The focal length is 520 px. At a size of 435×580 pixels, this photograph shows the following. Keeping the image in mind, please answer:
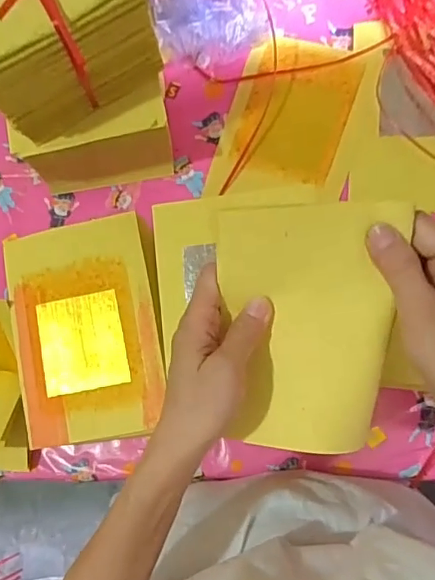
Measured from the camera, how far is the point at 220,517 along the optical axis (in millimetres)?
458

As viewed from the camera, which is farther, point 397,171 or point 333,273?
point 397,171

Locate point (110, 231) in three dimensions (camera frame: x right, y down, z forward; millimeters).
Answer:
(-117, -60, 571)

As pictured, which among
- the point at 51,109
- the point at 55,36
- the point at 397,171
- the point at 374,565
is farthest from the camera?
the point at 397,171

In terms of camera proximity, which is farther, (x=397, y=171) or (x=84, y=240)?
(x=397, y=171)

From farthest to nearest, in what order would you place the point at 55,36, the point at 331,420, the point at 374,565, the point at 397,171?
the point at 397,171 > the point at 55,36 > the point at 331,420 > the point at 374,565

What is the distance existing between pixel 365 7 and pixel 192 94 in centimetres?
22.9

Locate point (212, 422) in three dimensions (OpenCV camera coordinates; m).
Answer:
(-0.003, 0.082, 0.310)

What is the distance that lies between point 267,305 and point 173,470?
4.84 inches

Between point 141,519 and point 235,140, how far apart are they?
0.49 meters

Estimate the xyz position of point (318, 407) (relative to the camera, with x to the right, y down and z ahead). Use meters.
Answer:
(0.066, 0.078, 0.338)

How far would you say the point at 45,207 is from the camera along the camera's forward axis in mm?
673

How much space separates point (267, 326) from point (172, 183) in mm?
366

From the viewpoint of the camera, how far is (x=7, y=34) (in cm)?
44.6

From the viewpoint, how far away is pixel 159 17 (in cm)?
68.7

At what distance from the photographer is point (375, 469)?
1.880 ft

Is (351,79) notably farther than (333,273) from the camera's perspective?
Yes

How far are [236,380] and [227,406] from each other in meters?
0.02

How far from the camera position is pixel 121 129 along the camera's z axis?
582mm

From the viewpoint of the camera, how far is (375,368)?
1.098ft

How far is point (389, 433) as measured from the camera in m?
0.58

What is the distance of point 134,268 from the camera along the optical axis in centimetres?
55.7

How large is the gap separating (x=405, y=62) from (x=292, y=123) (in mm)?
145
